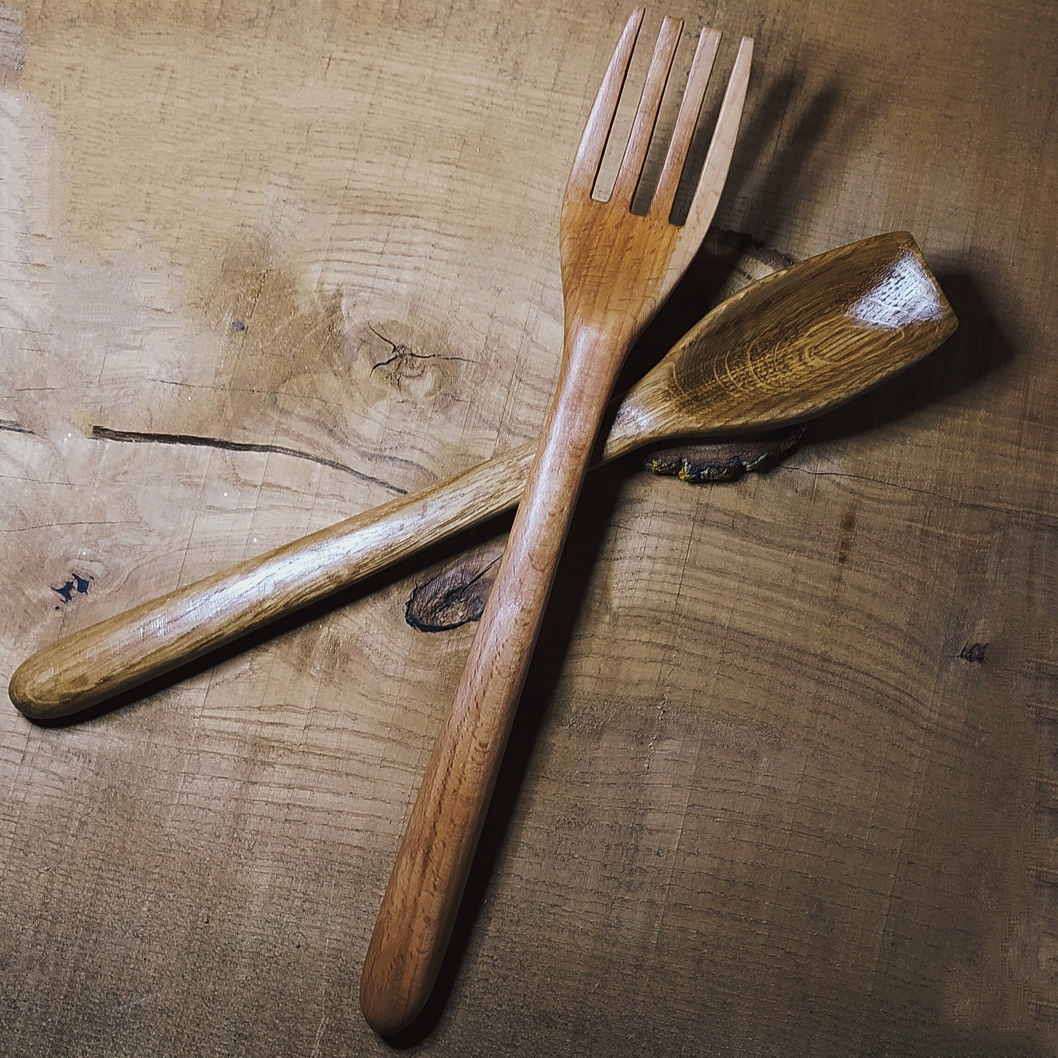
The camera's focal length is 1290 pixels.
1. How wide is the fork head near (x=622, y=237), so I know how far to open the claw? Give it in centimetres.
Approx. 4.1 cm.
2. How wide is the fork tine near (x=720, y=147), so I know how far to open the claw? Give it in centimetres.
Approx. 0.7 cm.
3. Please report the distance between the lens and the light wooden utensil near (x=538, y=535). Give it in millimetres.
Approx. 353 mm.
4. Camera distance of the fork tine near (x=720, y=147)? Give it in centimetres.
Approx. 37.2 cm.
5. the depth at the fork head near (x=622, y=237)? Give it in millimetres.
Approx. 371 mm.
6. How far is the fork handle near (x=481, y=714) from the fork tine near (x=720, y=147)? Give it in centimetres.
Approx. 17.5 cm.
